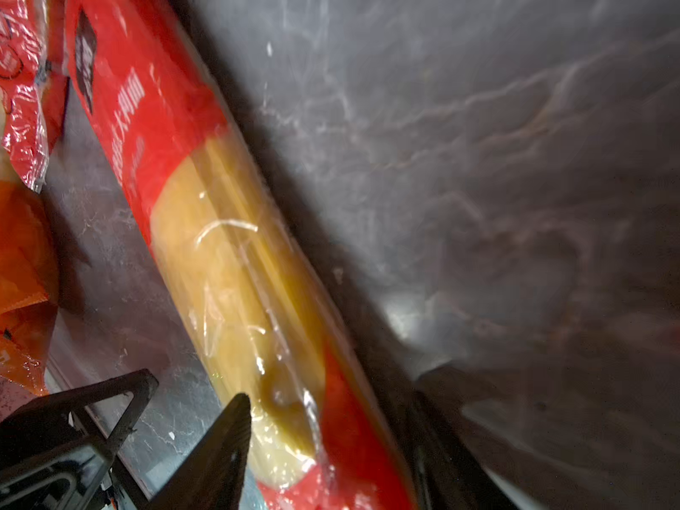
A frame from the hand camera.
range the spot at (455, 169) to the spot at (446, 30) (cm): 3
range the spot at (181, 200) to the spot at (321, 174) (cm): 5
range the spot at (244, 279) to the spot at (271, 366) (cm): 3
